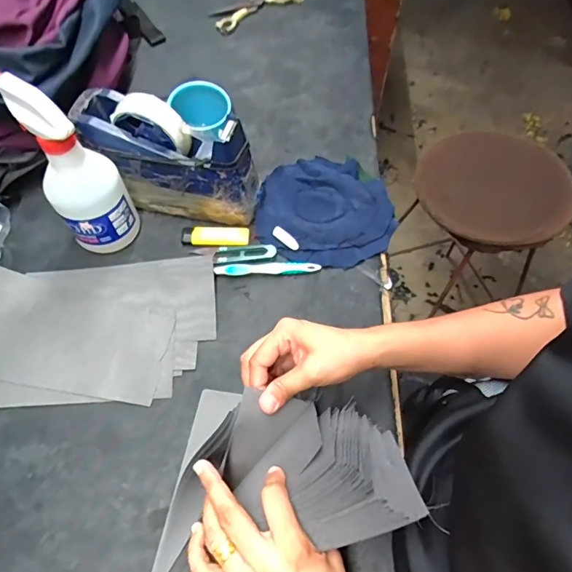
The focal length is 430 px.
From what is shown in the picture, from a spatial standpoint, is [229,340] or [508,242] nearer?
[229,340]

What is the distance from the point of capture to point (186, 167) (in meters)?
0.488

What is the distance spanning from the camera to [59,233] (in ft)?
1.752

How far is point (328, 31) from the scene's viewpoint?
73.8cm

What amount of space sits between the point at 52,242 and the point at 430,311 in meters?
1.160

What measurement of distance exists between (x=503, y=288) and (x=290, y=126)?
114.8 centimetres

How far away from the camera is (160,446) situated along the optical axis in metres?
0.414

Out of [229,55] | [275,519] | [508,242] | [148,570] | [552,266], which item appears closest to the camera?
[275,519]

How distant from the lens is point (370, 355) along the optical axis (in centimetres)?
36.6

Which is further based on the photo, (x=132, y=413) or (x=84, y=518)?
(x=132, y=413)

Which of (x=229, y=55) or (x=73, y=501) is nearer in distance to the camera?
(x=73, y=501)

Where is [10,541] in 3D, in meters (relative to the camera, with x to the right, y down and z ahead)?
(-0.246, 0.228, 0.368)

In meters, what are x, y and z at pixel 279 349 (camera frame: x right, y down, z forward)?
(-0.005, 0.055, 0.365)

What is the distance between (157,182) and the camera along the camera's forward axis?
0.515 m

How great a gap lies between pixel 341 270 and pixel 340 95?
29.2 centimetres

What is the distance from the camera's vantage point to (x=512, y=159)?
0.956 metres

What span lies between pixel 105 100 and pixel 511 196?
2.568 ft

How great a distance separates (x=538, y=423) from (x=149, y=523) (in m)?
0.334

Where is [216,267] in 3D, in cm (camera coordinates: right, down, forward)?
(-8.1, -2.0, 50.6)

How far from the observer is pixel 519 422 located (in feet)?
0.713

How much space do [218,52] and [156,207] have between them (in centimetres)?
31.7

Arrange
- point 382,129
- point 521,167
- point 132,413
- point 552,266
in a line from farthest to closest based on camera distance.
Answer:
point 382,129
point 552,266
point 521,167
point 132,413

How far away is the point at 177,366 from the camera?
45.0cm
